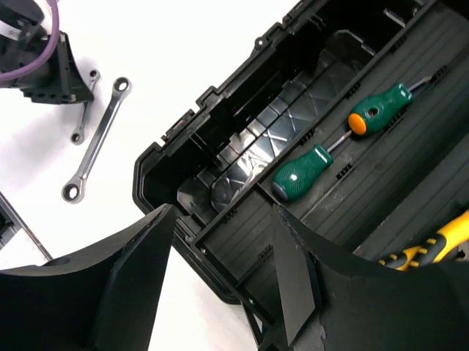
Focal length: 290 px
Is the green-handled screwdriver at (370, 116) located at the right of the gripper, in this picture? Reply YES or NO.
YES.
How far should I advance the hand so its fingertips are level with the toolbox at (394, 184)?
87 mm.
Can you confirm the long wrench at (74, 189) lies to the right of the end effector? Reply YES or NO.
NO.
Relative to where the hand is now, is the toolbox at (394, 184) left or right?
Right.
